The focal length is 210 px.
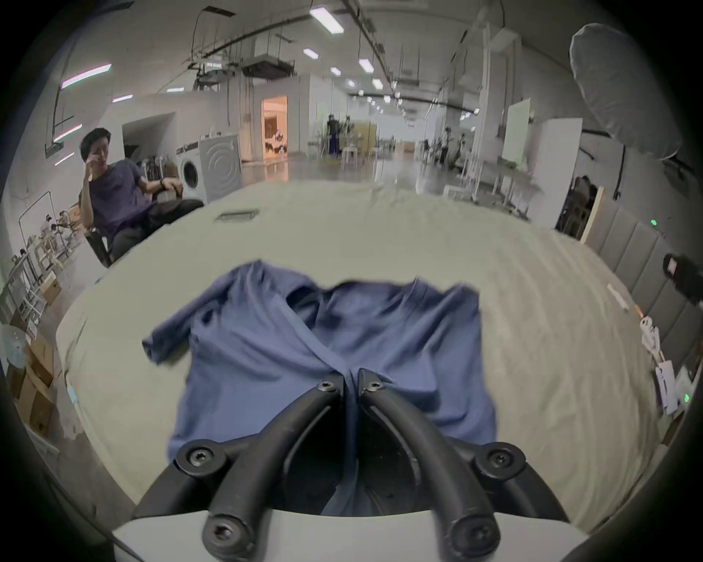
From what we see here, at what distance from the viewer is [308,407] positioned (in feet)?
0.233

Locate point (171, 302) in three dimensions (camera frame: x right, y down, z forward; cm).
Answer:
(-30.5, 3.5, 26.7)

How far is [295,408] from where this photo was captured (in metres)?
0.069

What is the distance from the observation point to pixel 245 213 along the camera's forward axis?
56.6cm

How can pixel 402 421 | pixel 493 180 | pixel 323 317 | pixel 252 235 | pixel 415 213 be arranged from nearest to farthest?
pixel 402 421, pixel 323 317, pixel 252 235, pixel 415 213, pixel 493 180

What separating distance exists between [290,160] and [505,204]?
565.6cm

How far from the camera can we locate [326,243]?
16.83 inches

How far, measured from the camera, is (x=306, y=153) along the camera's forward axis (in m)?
5.689

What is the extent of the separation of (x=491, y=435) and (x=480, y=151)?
609.3cm

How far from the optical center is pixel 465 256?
0.418m

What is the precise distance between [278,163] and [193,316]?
6.255 m

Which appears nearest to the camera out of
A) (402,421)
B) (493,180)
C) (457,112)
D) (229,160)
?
(402,421)

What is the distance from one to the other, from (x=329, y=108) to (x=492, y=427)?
25.615 feet

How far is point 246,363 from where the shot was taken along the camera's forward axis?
0.632 ft

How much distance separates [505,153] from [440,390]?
481.5 cm

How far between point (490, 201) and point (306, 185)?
380.8cm

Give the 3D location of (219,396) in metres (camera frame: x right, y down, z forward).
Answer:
(-0.136, 0.118, 0.166)

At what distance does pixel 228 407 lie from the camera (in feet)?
0.517

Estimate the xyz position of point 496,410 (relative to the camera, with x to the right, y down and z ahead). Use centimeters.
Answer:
(15.9, 14.2, 16.5)

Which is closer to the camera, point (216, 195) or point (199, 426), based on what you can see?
point (199, 426)

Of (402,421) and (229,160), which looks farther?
(229,160)

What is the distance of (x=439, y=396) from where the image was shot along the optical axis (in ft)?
0.569
